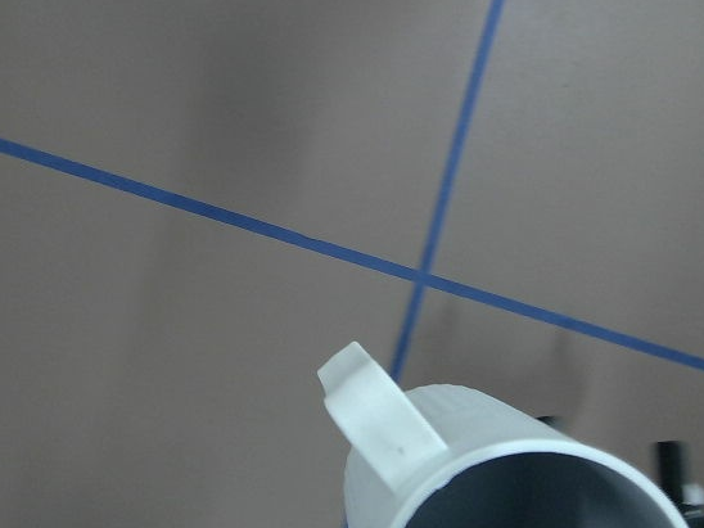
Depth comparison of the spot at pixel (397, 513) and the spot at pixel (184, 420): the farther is the spot at pixel (184, 420).
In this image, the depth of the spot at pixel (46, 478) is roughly 45cm.
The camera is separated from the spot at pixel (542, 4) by 50cm.
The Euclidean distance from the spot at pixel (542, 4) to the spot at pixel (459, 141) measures 13cm.
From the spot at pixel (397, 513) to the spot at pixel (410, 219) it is 34cm.
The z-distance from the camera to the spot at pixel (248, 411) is 47cm.
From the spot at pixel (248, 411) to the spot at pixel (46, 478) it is 16cm.
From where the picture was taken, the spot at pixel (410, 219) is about 48cm away.
